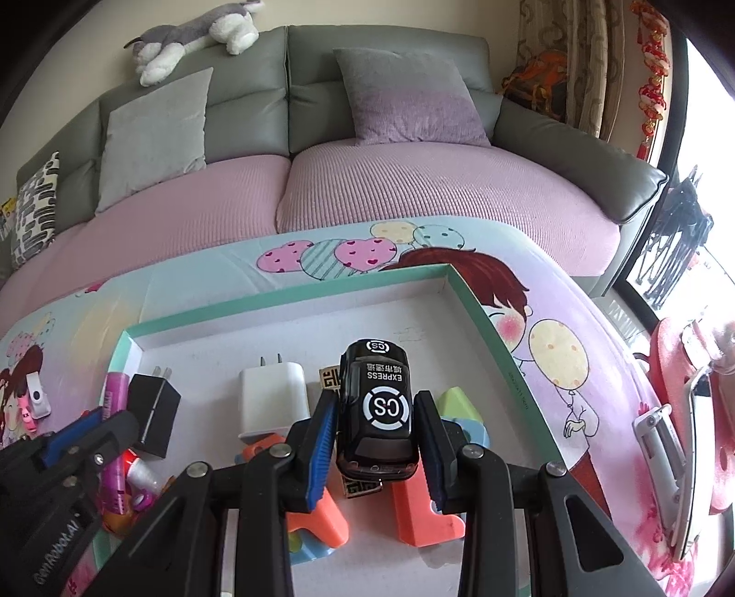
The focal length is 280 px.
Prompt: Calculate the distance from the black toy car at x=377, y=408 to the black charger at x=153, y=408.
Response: About 15.0 centimeters apart.

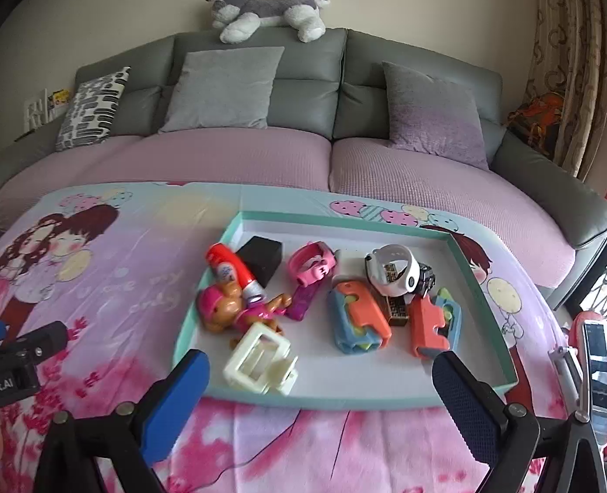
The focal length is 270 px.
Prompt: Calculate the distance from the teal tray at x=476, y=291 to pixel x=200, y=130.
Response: About 88.8 centimeters apart.

